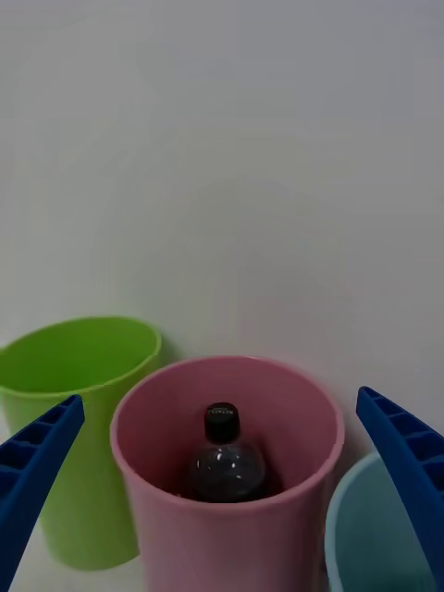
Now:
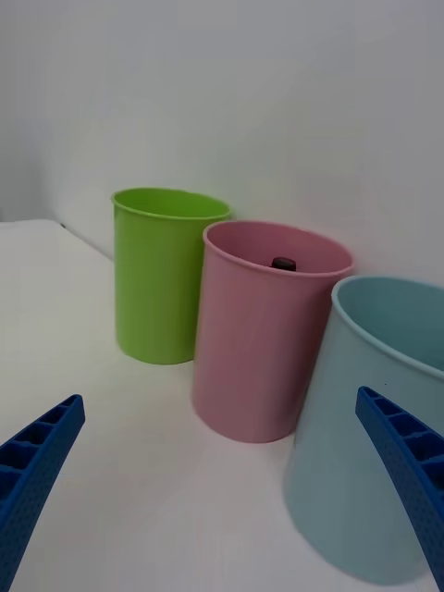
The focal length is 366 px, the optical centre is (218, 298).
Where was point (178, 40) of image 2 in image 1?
[56, 143]
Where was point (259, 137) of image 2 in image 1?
[175, 247]
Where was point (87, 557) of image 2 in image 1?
out of view
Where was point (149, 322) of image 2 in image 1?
[80, 522]
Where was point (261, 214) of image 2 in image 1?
[200, 338]
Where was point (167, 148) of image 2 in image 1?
[74, 265]
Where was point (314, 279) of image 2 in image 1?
[290, 502]
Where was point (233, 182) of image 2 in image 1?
[158, 302]
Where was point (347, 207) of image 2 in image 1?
[308, 328]
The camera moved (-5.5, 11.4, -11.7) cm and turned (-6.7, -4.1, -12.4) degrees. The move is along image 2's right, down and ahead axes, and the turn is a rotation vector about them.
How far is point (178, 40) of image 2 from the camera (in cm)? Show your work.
Same point in image 1: (56, 143)
Lens distortion: too large to triangulate
Depth by eye ~ 53.0 cm
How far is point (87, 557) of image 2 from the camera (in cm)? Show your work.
Same point in image 1: out of view, so can't triangulate
Depth by eye ~ 29.8 cm
